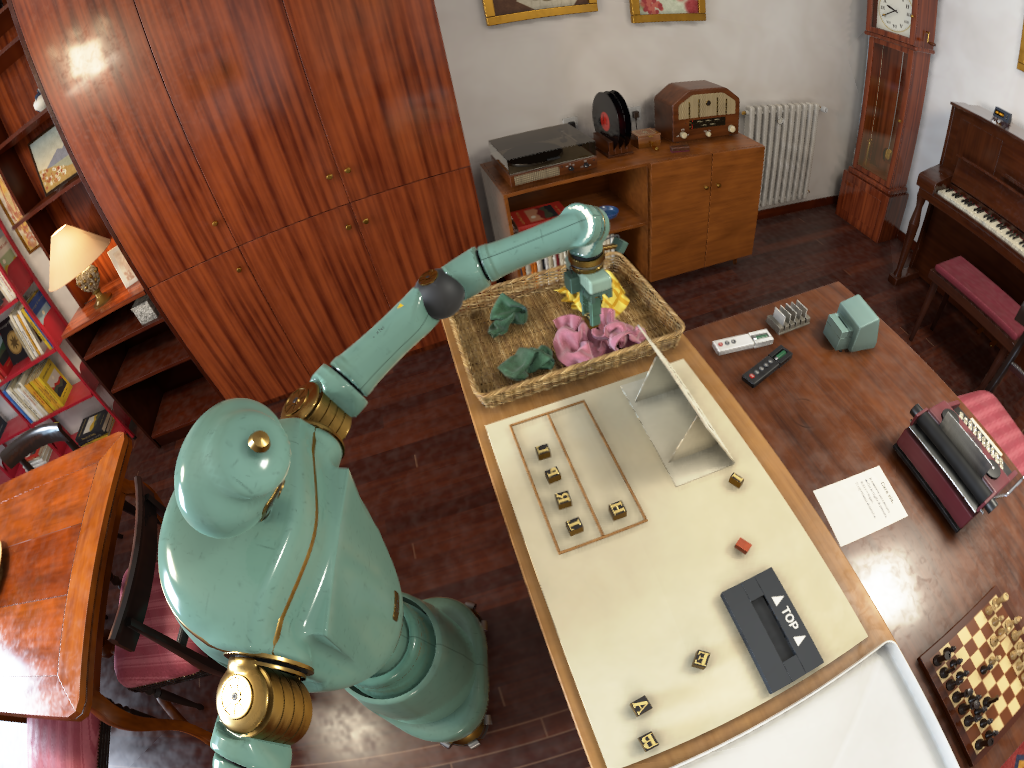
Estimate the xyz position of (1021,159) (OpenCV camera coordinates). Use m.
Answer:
(2.598, -1.145, 1.344)

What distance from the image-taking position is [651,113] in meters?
2.387

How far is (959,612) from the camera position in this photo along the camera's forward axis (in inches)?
25.82

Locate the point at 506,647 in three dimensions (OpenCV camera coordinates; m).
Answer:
(-0.019, 0.903, 1.526)

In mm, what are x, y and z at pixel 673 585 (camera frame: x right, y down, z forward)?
(293, 365, 811)

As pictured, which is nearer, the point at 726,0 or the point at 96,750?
the point at 96,750

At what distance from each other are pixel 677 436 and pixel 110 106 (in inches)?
89.85

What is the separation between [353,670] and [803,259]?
10.523 ft

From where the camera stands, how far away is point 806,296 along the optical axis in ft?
4.511

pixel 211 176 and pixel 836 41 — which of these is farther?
pixel 836 41

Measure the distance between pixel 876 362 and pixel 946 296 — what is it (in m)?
1.632

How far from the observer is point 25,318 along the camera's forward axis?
1.777m

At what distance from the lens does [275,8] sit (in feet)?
4.185

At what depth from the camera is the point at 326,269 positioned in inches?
82.49

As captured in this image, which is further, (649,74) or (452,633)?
(649,74)

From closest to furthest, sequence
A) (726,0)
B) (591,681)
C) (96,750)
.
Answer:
(591,681) < (96,750) < (726,0)

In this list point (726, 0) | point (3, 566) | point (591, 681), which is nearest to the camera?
point (591, 681)

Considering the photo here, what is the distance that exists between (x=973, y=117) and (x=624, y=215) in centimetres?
217.0

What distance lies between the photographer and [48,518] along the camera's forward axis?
117.6cm

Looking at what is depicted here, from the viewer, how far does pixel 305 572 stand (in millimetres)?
578

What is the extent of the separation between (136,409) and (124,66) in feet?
6.265

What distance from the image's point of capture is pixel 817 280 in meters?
2.562

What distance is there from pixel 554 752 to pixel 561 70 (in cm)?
286.3
